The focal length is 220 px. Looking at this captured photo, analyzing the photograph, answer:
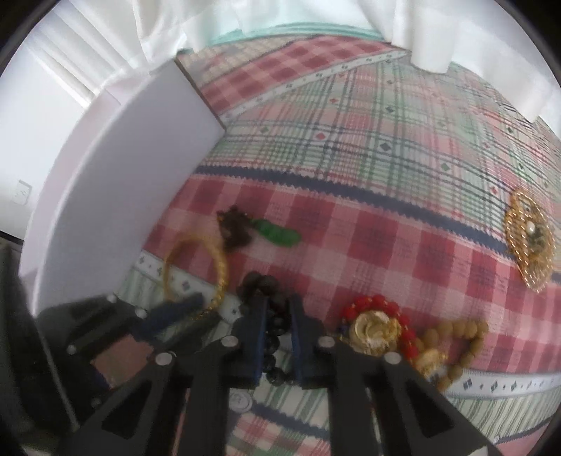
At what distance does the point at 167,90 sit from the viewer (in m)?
0.116

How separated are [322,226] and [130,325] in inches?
5.66

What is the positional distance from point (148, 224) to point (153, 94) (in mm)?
117

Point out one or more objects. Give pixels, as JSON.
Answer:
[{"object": "dark bead bracelet", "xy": [270, 329]}, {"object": "bangle", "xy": [221, 266]}, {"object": "gold filigree brooch", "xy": [529, 238]}]

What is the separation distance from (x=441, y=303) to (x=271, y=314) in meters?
0.108

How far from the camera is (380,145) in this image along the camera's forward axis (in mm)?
140

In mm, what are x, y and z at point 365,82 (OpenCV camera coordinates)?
(91, -163, 161)

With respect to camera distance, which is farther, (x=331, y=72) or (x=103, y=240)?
(x=331, y=72)

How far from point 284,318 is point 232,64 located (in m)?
0.343

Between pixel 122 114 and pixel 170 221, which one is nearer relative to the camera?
pixel 122 114

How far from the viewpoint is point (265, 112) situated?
182mm

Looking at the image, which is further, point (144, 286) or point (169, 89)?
point (144, 286)

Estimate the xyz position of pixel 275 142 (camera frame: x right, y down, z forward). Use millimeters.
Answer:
(-1, -83, 167)

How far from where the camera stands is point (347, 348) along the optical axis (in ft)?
0.243

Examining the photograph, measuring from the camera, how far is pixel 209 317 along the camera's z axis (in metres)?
0.137

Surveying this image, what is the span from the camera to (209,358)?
6.8 centimetres

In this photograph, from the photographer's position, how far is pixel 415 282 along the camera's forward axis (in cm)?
11.1

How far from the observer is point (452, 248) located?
10.7cm
